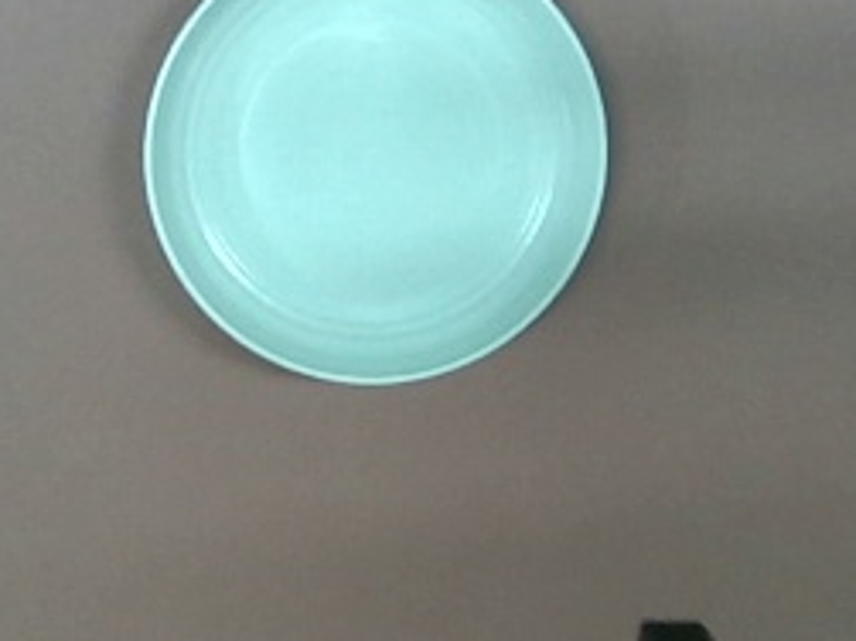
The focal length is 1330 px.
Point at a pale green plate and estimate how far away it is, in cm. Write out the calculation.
Location: (376, 131)
Edges: (148, 153), (605, 153)
Apparent size = 605 − 148 = 457 px
Actual size ≈ 18.0 cm
Distance from the camera = focal length × actual size ÷ apparent size = 1330 × 18.0 ÷ 457 = 52.4 cm
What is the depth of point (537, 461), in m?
0.557
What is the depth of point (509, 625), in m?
0.567
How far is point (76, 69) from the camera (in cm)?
53.5
